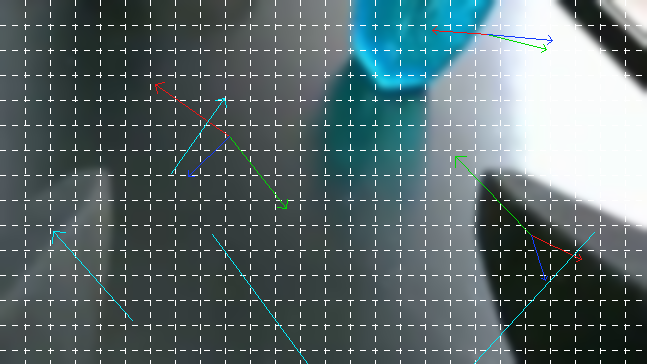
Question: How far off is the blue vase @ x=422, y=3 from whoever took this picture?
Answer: about 46.6 centimetres

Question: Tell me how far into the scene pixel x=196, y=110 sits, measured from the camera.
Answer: about 46.7 centimetres

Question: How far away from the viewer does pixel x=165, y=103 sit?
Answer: about 46.3 centimetres

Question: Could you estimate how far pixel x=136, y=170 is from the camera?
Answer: about 42.2 centimetres

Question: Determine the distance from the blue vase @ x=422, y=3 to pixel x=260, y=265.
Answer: about 18.7 centimetres

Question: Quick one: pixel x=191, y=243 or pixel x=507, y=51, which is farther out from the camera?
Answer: pixel x=507, y=51

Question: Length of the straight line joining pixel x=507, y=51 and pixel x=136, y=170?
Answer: about 31.0 centimetres

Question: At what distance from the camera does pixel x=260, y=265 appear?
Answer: about 40.2 centimetres

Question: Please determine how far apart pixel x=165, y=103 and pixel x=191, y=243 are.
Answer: about 10.6 centimetres

